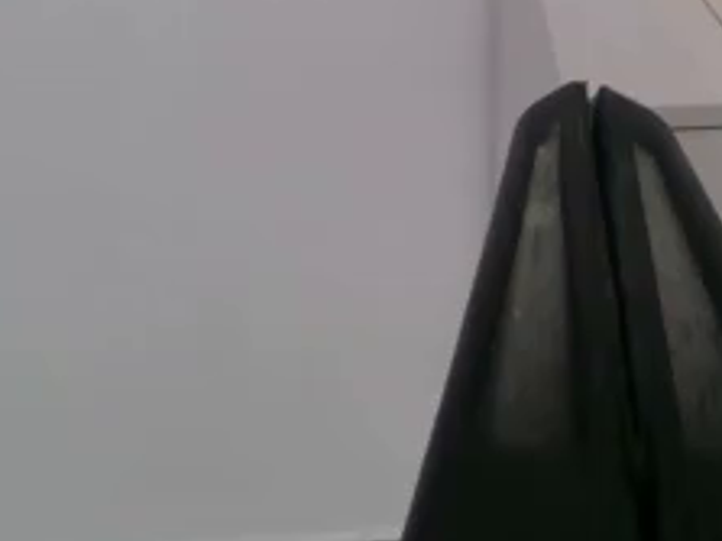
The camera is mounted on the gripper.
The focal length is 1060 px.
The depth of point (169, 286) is 675 mm.
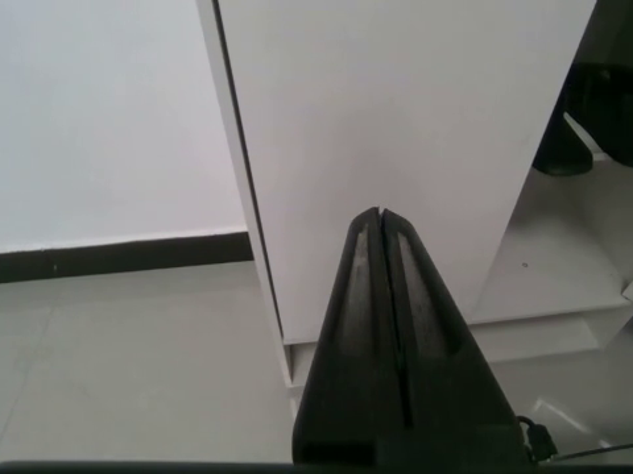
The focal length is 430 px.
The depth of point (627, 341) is 556 mm.
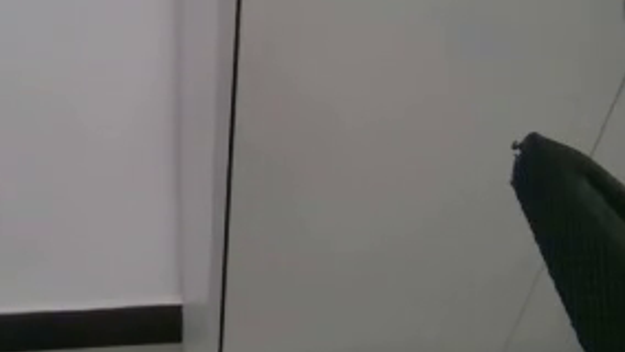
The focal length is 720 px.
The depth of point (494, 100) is 398 mm.
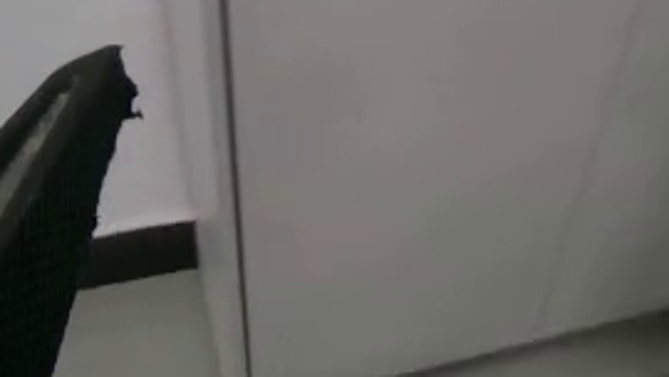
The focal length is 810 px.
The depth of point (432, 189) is 442 mm.
